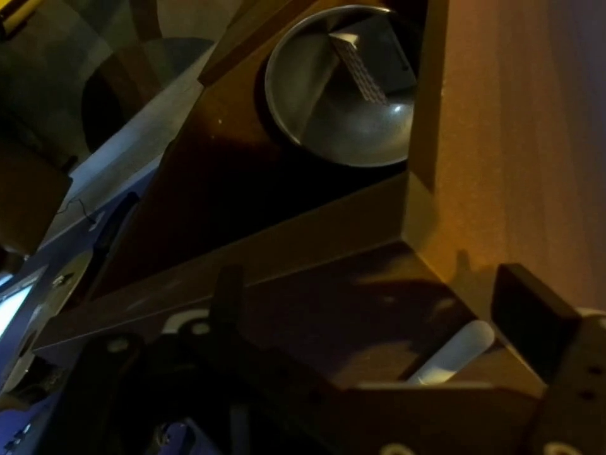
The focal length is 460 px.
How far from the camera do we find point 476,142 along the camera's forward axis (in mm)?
241

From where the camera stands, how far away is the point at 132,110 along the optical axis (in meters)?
2.205

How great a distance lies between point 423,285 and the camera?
174 millimetres

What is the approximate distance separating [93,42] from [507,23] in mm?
1987

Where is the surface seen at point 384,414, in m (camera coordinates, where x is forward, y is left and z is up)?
(0.080, -0.014, -0.032)

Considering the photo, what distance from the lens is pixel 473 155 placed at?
0.758 feet

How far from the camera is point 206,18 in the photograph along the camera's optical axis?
1734 millimetres

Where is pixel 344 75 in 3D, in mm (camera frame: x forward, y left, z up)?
(540, -47, 176)

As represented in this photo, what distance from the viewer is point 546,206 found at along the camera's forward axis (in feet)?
1.024

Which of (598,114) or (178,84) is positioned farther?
(178,84)

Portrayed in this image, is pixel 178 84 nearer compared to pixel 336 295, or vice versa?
pixel 336 295

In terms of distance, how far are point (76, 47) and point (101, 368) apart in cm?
224.1

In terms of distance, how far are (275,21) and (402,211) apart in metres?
0.434

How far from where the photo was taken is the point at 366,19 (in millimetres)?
462

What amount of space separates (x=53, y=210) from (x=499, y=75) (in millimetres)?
2424

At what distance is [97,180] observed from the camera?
2720 mm

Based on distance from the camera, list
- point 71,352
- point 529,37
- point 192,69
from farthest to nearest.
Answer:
point 192,69 > point 529,37 > point 71,352

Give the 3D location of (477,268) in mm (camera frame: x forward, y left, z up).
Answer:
(195, -72, -17)

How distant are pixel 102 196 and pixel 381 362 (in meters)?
2.894

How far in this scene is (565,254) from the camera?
0.316 meters

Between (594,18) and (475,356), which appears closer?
(475,356)

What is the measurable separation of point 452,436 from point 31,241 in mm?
2470

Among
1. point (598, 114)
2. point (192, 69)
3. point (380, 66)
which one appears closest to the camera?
point (380, 66)
